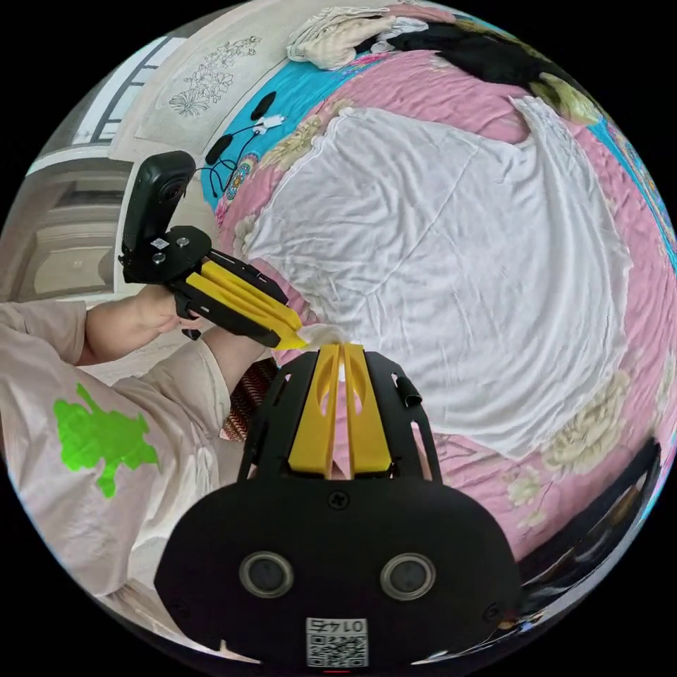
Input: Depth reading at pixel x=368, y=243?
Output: 25.3 centimetres
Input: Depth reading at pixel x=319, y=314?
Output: 31.1 centimetres
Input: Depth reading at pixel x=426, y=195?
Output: 20.3 centimetres
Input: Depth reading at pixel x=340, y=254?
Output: 27.5 centimetres
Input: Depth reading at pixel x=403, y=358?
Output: 25.6 centimetres
